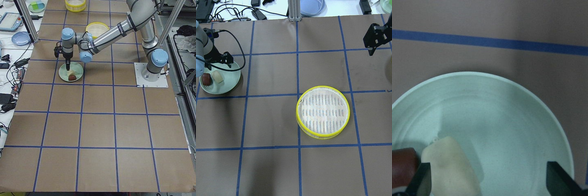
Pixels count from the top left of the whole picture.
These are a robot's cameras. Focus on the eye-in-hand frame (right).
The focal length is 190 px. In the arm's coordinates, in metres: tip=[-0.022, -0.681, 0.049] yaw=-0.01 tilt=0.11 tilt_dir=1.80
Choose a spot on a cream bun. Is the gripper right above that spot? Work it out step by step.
Cream bun: at (450, 169)
Where the gripper would land: (485, 152)
Error right in the image ≈ -0.038 m
Error up in the image ≈ -0.018 m
Image right, in the arm's axes = (cos(yaw), sin(yaw)) = (cos(-0.01), sin(-0.01)) = (1.000, -0.010)
Image up, in the arm's axes = (-sin(yaw), cos(yaw)) = (0.010, 1.000)
Move = error right * image right + error up * image up = -0.038 * (1.000, -0.010) + (-0.018) * (0.010, 1.000) = (-0.038, -0.018) m
Target = tip + move = (-0.022, -0.681) + (-0.038, -0.018) = (-0.060, -0.699) m
Length of the move = sqrt((-0.038)^2 + (-0.018)^2) = 0.042 m
Lined up (within 0.02 m)? 0.042 >= 0.02, so no
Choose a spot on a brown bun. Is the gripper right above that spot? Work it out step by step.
Brown bun: at (395, 169)
Where the gripper would land: (485, 152)
Error right in the image ≈ -0.084 m
Error up in the image ≈ -0.007 m
Image right, in the arm's axes = (cos(yaw), sin(yaw)) = (cos(-0.01), sin(-0.01)) = (1.000, -0.010)
Image up, in the arm's axes = (-sin(yaw), cos(yaw)) = (0.010, 1.000)
Move = error right * image right + error up * image up = -0.084 * (1.000, -0.010) + (-0.007) * (0.010, 1.000) = (-0.084, -0.006) m
Target = tip + move = (-0.022, -0.681) + (-0.084, -0.006) = (-0.106, -0.687) m
Length of the move = sqrt((-0.084)^2 + (-0.006)^2) = 0.084 m
Lined up (within 0.02 m)? 0.084 >= 0.02, so no
